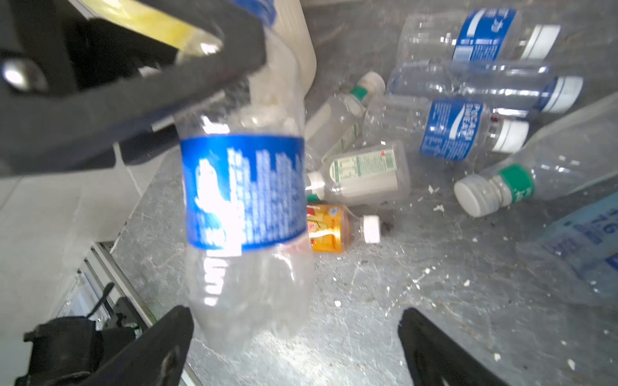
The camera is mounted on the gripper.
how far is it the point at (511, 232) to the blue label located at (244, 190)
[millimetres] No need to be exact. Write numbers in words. two hundred ninety-three millimetres
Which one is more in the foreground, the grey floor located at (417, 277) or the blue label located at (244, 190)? the blue label
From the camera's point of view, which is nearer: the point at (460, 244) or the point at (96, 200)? the point at (460, 244)
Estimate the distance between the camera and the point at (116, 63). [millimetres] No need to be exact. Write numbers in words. one hundred ten millimetres
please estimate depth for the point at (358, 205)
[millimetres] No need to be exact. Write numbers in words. three hundred seven millimetres
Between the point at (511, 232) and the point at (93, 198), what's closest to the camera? the point at (511, 232)
